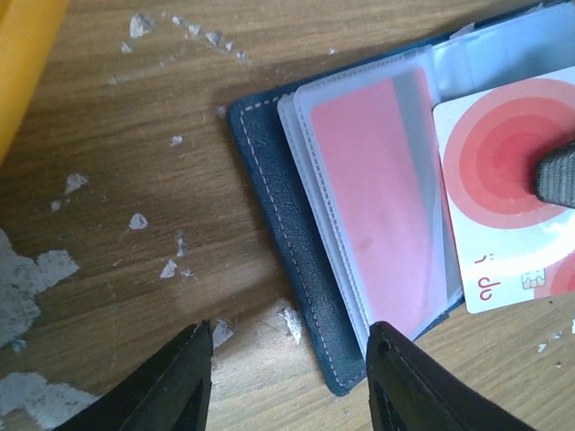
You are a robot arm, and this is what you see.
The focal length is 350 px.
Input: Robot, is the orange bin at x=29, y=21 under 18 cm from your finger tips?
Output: Yep
